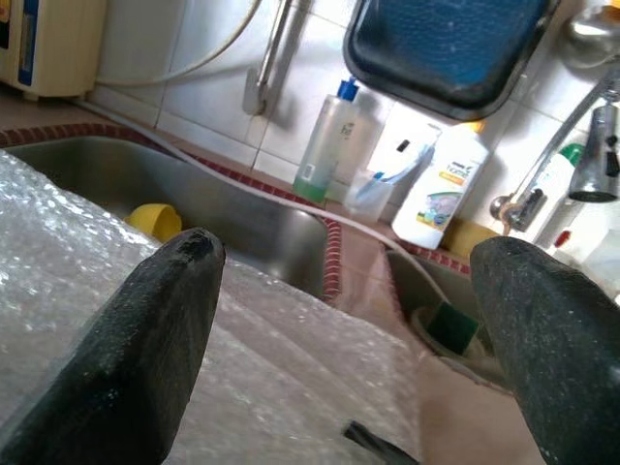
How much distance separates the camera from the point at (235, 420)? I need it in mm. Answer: 195 mm
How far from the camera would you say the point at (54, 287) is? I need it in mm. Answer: 223 mm
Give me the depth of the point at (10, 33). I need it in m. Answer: 0.518 m
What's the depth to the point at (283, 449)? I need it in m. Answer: 0.194 m
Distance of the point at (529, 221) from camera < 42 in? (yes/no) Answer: yes
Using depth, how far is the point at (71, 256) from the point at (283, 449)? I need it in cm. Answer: 17.8 cm
